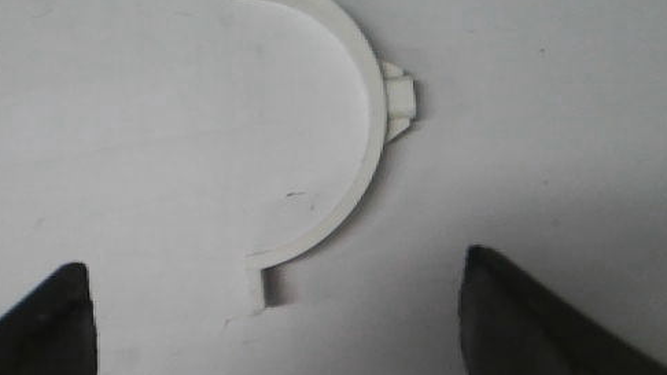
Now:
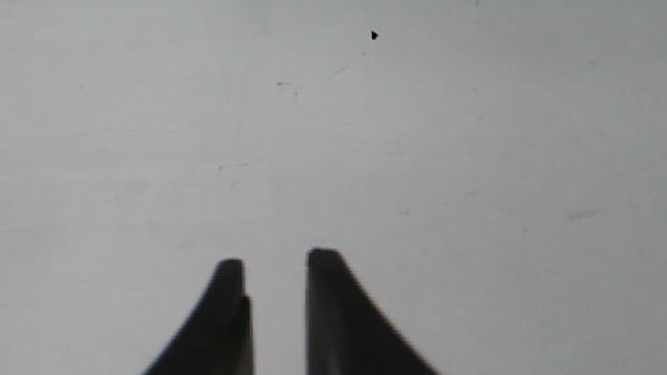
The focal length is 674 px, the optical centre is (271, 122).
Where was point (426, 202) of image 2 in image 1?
hidden
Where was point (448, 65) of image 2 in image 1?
[506, 148]
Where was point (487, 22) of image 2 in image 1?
[557, 81]
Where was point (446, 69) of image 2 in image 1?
[505, 155]
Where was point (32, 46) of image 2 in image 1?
out of view
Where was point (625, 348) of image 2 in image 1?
out of view
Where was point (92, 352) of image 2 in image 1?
out of view
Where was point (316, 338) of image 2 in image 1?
on the gripper
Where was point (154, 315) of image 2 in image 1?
out of view
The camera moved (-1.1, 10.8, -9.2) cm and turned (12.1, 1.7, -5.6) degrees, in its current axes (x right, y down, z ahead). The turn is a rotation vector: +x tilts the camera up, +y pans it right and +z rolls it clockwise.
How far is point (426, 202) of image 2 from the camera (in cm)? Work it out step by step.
Match in image 1: hidden, so can't triangulate
Depth ≈ 33.3 cm
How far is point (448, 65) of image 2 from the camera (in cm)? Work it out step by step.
Match in image 1: (506, 148)
Lens distortion: small
Without the rotation = (506, 148) rotated by (-12.1, -1.7, 5.6) degrees = (481, 316)
Disparity in y = 316 − 65 = 251 px
Pixels from centre = 316 − 122 = 194 px
Depth = (focal length × move down − pixels from centre × move ahead) / disparity = (674 × 10.8 − 194 × (-9.2)) / 251 = (7279.2 − (-1784.8)) / 251 = 9064 / 251 = 36.1 cm
